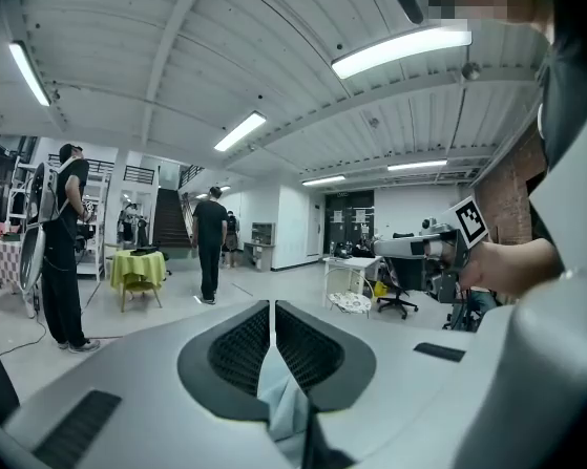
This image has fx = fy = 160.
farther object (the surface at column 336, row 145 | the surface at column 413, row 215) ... the surface at column 413, row 215
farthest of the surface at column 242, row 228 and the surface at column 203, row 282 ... the surface at column 242, row 228
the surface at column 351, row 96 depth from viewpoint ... 1.60 m
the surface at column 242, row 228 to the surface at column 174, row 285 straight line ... 3.00 m
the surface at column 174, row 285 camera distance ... 2.31 m
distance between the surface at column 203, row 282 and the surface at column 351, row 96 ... 3.27 m
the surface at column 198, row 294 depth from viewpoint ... 2.23 m
